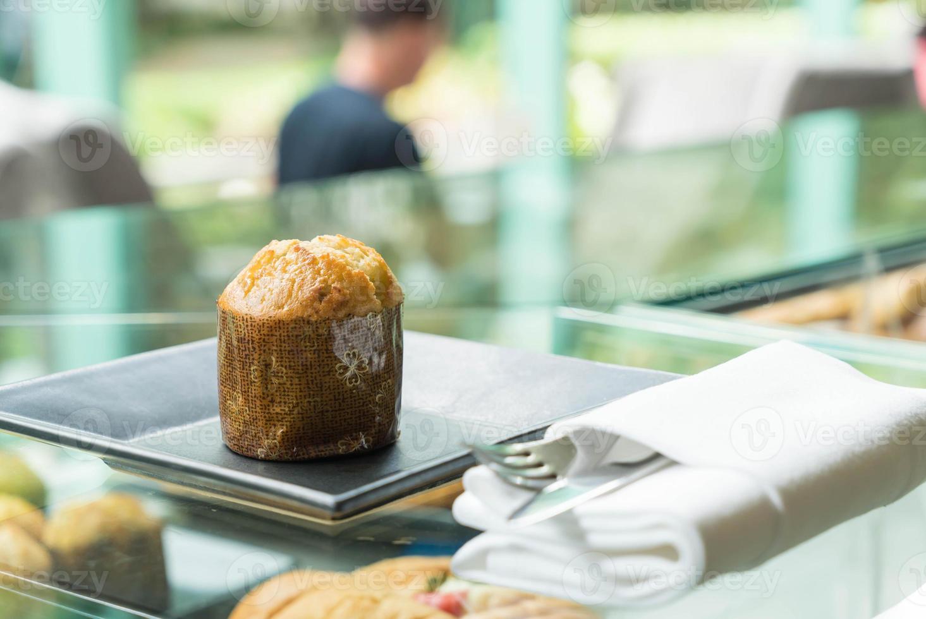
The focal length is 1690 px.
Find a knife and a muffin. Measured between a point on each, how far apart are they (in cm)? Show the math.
Knife: pixel (583, 489), depth: about 60.4 cm
Muffin: pixel (310, 352), depth: about 69.0 cm
Offset across the image: about 11.5 cm
Depth offset = 69.0 - 60.4 = 8.6 cm
Total distance = sqrt(offset across the image^2 + depth offset^2) = sqrt(11.5^2 + 8.6^2) = 14.4 cm
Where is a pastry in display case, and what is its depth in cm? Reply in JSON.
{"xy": [109, 551], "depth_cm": 61.9}
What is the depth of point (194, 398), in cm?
77.4
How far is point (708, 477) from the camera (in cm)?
58.4
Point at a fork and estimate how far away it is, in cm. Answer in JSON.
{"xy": [548, 461], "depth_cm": 61.7}
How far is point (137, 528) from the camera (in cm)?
63.6
